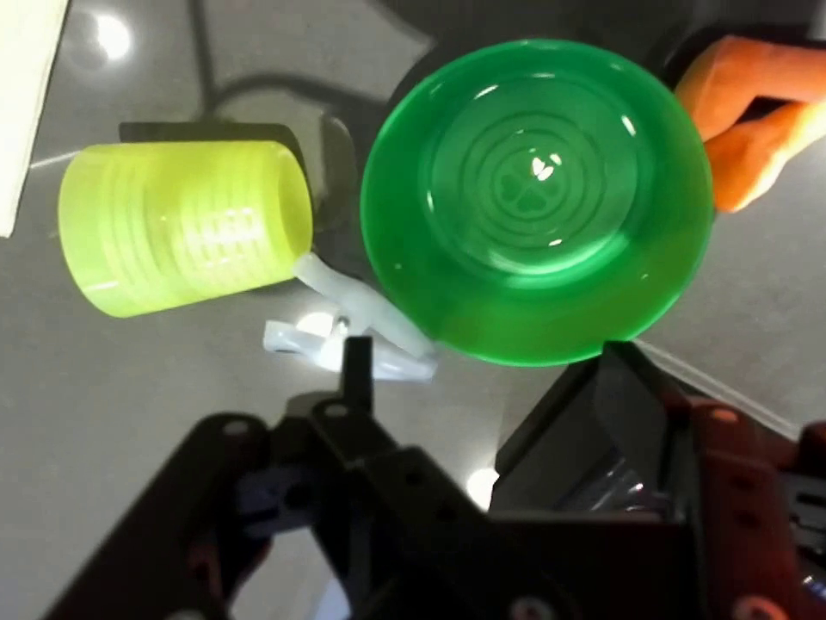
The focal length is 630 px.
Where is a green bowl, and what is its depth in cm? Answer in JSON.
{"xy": [531, 225], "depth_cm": 27.0}
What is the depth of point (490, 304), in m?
0.279
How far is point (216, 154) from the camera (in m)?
0.254
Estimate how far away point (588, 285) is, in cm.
26.6
